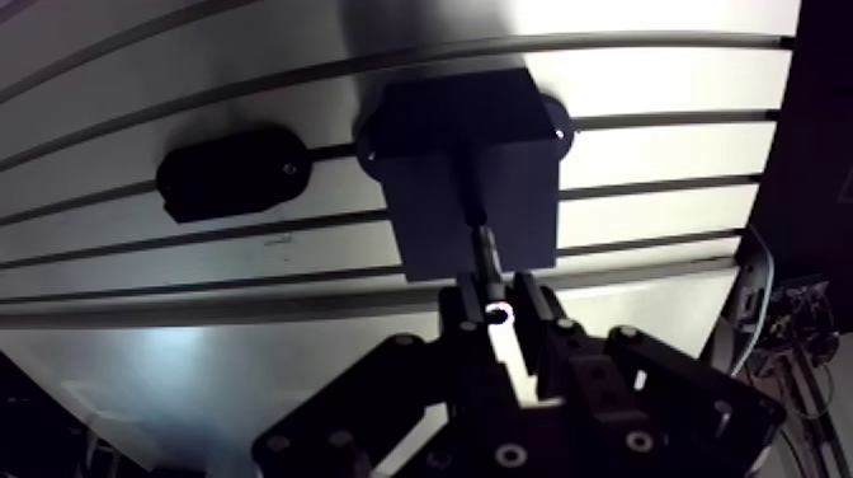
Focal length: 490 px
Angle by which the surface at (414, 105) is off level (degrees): 88
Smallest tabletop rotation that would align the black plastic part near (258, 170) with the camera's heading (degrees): 83
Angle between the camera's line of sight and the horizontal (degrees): 49
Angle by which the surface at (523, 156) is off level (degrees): 1
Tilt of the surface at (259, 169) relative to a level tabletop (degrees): 20
